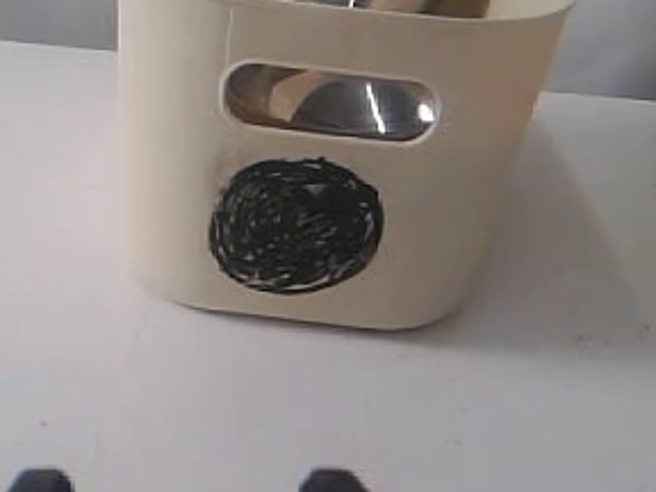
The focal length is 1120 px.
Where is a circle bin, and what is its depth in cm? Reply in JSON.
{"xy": [263, 219], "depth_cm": 43.7}
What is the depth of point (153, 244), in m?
0.46
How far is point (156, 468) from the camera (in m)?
0.39
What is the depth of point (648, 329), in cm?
49.6
